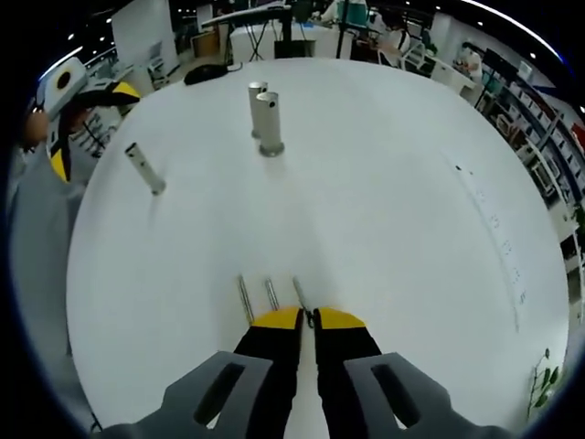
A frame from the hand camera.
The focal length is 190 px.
Input: Determine whether the point at 290,266 or the point at 408,114 is closer to the camera.
Output: the point at 290,266
Input: Give me the range from the camera to the point at 356,117. [cm]
Output: 23.8 centimeters
Input: Depth reading at the point at 305,359? [cm]
Output: 10.6 centimeters
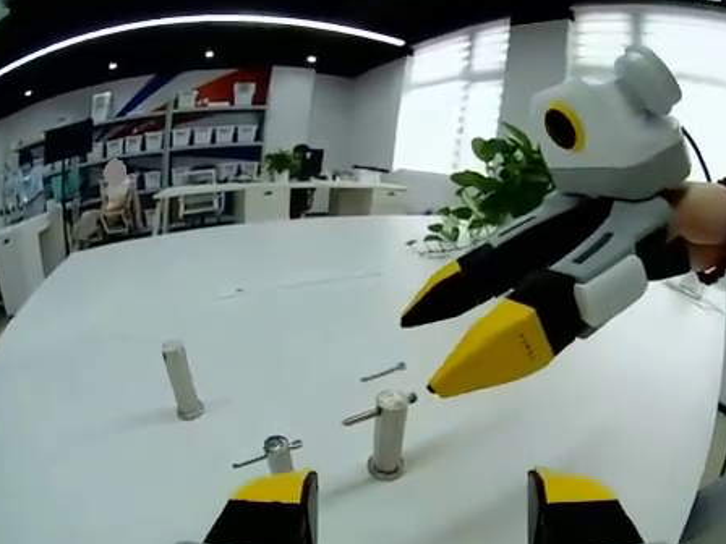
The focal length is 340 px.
Input: Determine whether the point at 305,203 or the point at 373,114 is closer to the camera.
Output: the point at 305,203
Input: Give me the range from the camera to the point at 477,167. [cm]
Output: 319.6 centimeters
Input: Depth reading at the point at 705,327? [cm]
Output: 49.4 centimeters
